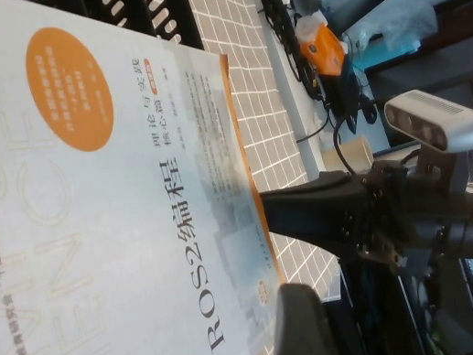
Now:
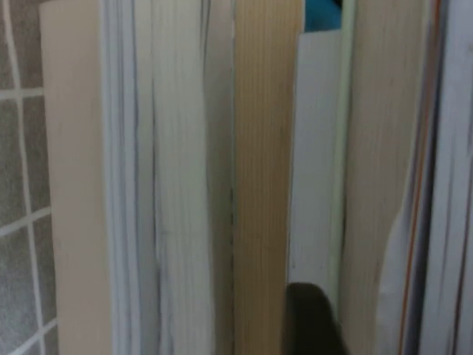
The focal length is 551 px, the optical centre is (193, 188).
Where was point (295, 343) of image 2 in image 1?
on the gripper
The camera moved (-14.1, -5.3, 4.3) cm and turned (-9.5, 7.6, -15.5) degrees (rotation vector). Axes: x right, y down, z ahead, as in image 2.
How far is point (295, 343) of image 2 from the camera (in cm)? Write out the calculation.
Match in image 1: it moves with the camera, so can't triangulate
Depth by eye ≈ 8.7 cm
